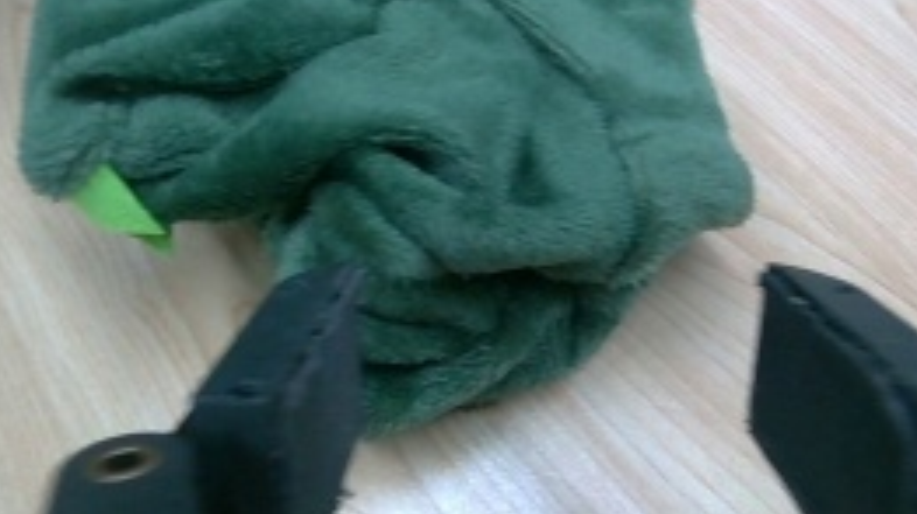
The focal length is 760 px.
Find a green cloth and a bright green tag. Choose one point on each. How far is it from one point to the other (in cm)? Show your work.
Green cloth: pixel (362, 54), depth ≈ 14.7 cm
Bright green tag: pixel (110, 204), depth ≈ 14.3 cm
Difference in the image plane ≈ 5.6 cm
Depth difference = 14.7 - 14.3 = 0.4 cm
Straight-line distance = √(difference in the image plane² + depth difference²) = √(5.6² + 0.4²) = 5.6 cm
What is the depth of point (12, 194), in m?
0.188
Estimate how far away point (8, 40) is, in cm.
21.6
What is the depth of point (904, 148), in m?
0.218
